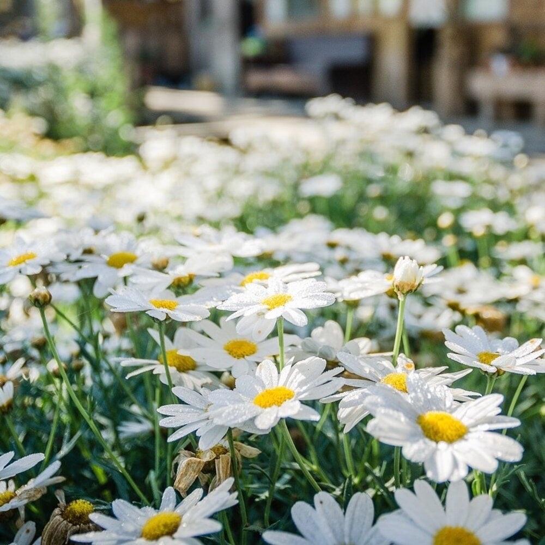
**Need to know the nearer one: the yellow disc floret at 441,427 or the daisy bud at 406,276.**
the yellow disc floret

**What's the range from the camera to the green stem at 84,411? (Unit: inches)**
about 16.1 in

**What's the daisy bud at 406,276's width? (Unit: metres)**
about 0.011 m

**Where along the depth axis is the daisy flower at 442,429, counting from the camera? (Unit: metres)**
about 0.359 m

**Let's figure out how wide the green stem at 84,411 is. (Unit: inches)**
about 0.1 in

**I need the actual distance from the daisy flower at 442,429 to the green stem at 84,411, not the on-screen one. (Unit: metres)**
about 0.135 m

